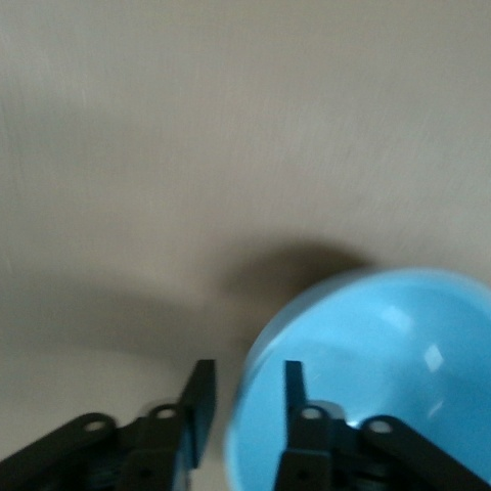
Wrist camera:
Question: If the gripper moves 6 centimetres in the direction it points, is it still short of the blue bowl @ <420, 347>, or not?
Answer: No

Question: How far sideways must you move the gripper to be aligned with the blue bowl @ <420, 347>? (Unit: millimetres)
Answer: Right 84 millimetres

